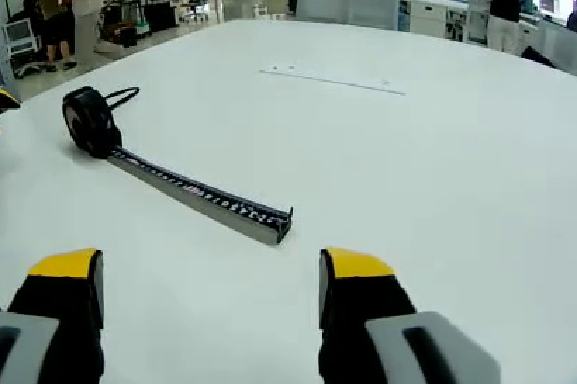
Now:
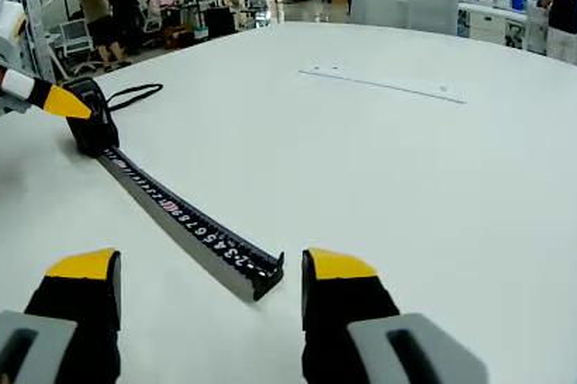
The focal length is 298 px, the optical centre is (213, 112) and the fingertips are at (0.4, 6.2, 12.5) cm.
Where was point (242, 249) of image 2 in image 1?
[260, 211]
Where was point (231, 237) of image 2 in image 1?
[249, 204]
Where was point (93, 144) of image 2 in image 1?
[99, 146]
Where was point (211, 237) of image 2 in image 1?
[234, 206]
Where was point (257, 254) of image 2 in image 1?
[272, 212]
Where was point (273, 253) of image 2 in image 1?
[284, 209]
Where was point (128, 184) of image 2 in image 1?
[146, 178]
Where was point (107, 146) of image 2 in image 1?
[113, 147]
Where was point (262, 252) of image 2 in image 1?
[275, 210]
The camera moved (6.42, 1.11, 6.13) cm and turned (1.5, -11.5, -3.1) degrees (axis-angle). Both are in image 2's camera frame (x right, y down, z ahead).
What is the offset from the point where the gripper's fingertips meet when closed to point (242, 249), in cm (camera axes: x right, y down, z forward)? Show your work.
Match in image 1: (260, 211)
Lens distortion: small
Without the rotation = (260, 211) rotated by (-1.5, 11.5, 3.1) degrees = (319, 229)
Shift in x = 319 − 242 = 77 px
Pixels from centre = 319 − 213 = 106 px
Depth = (focal length × move right − pixels from centre × move ahead) ÷ shift = (298 × 6.42 − 106 × 6.13) ÷ 77 = (1913.16 − 649.78) ÷ 77 = 1263.38 ÷ 77 = 16.4 cm
Right of the camera ≈ 1.8 cm
Down from the camera ≈ 8.2 cm
Offset = (right, down, depth) − fingertips = (1.8, 8.2, 16.4) − (0.4, 6.2, 12.5) = (1.4, 2.0, 3.9) cm
Between the fingers? no
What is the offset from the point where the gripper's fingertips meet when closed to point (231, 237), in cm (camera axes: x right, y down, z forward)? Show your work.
Match in image 1: (249, 204)
Lens distortion: small
Without the rotation = (249, 204) rotated by (-1.5, 11.5, 3.1) degrees = (307, 221)
Shift in x = 307 − 231 = 76 px
Pixels from centre = 307 − 213 = 94 px
Depth = (focal length × move right − pixels from centre × move ahead) ÷ shift = (298 × 6.42 − 94 × 6.13) ÷ 76 = (1913.16 − 576.22) ÷ 76 = 1336.94 ÷ 76 = 17.6 cm
Right of the camera ≈ 1.1 cm
Down from the camera ≈ 7.8 cm
Offset = (right, down, depth) − fingertips = (1.1, 7.8, 17.6) − (0.4, 6.2, 12.5) = (0.7, 1.6, 5.1) cm
Between the fingers? no
